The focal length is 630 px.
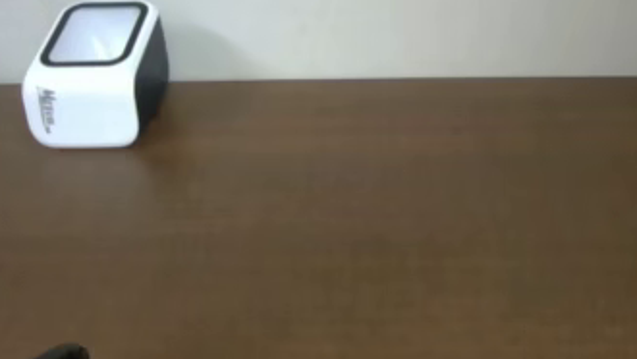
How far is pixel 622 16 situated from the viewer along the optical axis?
566mm

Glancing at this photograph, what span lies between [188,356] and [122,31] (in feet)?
1.06

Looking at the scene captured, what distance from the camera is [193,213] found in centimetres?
44.7

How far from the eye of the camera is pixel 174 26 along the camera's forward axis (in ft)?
2.06

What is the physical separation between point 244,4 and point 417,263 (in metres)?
0.34

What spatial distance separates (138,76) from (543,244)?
342mm

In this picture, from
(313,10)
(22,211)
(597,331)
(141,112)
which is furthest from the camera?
(313,10)

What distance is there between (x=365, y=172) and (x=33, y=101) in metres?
0.27

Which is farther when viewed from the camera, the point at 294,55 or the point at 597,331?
the point at 294,55

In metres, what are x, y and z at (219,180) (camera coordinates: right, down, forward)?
(-0.072, 0.000, 0.482)

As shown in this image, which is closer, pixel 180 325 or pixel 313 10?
pixel 180 325

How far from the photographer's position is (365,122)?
546 mm

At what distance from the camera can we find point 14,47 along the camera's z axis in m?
0.66

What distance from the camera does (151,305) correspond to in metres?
0.37

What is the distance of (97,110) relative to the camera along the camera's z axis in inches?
20.59

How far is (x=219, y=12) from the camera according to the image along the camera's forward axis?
615 mm

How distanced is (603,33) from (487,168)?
0.23 metres

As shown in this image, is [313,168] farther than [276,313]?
Yes

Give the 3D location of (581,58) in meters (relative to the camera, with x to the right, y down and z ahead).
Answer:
(0.264, -0.121, 0.594)

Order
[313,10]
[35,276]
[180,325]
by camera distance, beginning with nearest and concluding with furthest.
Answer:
[180,325]
[35,276]
[313,10]

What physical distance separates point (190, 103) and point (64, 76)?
119 millimetres

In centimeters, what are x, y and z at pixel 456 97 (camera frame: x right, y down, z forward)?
(13.1, -7.7, 57.6)

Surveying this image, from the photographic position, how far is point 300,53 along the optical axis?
2.056 ft
